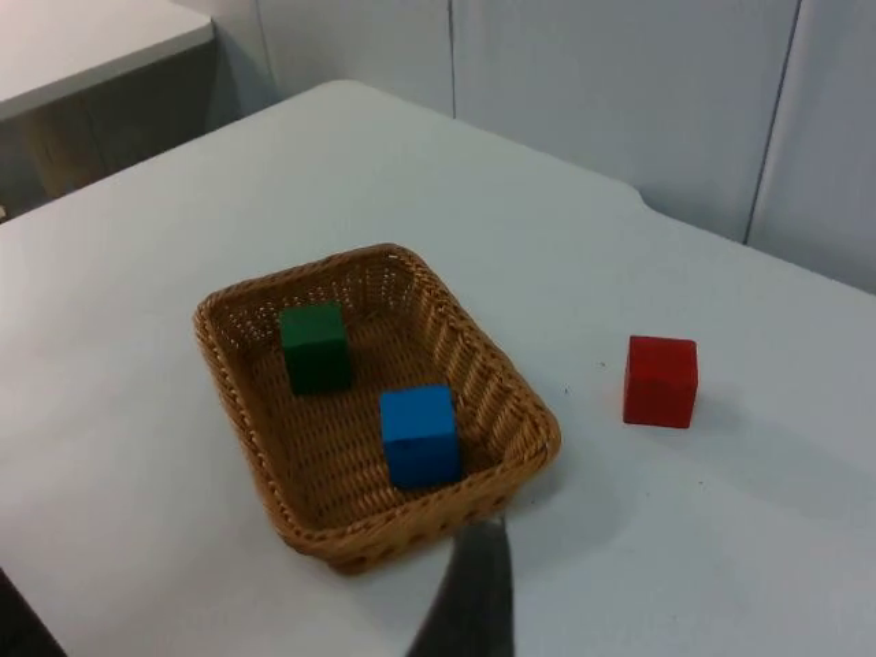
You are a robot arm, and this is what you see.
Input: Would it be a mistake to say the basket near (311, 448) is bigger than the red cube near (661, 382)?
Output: no
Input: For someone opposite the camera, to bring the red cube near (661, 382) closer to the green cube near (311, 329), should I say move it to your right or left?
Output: right
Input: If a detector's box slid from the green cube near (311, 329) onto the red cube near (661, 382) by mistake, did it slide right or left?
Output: right
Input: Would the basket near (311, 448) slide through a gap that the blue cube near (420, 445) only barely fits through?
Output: no
